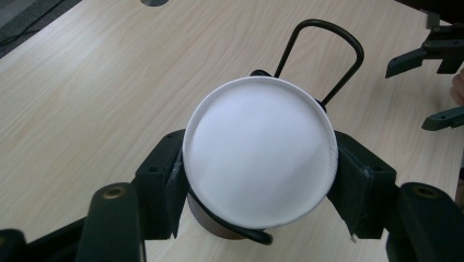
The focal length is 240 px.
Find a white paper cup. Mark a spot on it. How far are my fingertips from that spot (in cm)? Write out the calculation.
Where the fingertips would meet: pixel (252, 146), depth ≈ 11.4 cm
White paper cup: pixel (259, 150), depth ≈ 8.4 cm
Forward = object depth - fingertip depth = 8.4 - 11.4 = -3.0 cm
Right of the fingertips ≈ 0.0 cm
Down from the fingertips ≈ -0.1 cm
Straight-line distance = √(forward² + right² + down²) = √((-3.0)² + 0.0² + (-0.1)²) = 3.0 cm
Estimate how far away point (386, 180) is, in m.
0.068
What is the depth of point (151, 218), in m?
0.071
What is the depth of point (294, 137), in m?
0.084
